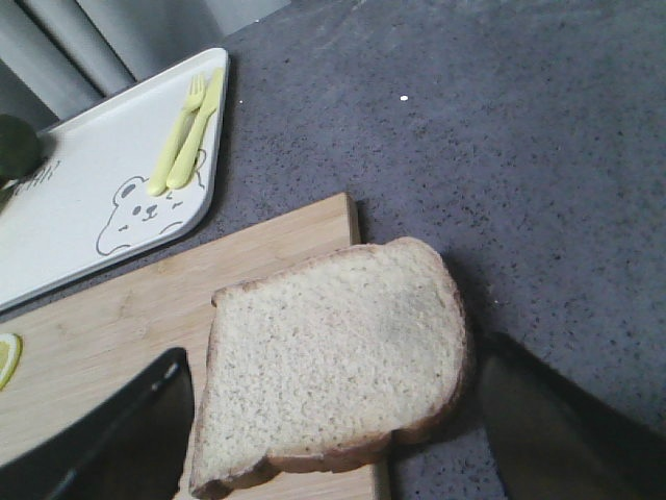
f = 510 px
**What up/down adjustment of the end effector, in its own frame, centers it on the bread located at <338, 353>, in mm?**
Shift 63 mm down.

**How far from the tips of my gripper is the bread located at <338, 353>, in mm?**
124 mm from the fingertips.

